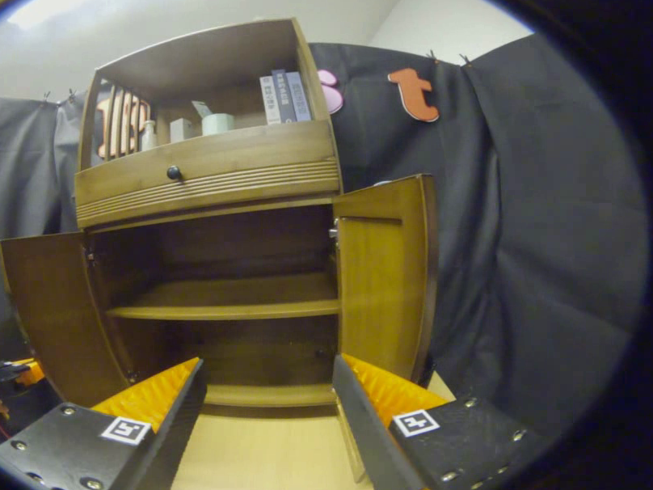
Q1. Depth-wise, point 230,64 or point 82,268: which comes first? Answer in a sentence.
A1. Point 82,268 is nearer.

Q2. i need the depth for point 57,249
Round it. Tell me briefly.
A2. Depth: 15 cm.

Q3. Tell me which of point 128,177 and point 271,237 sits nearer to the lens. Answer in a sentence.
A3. Point 128,177 is the nearer one.

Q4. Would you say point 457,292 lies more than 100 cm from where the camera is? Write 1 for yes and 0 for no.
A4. 0

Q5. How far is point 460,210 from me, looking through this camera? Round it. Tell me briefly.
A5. Roughly 45 cm from the viewpoint.

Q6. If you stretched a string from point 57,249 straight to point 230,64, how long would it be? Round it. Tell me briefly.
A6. Best guess: 41 cm.

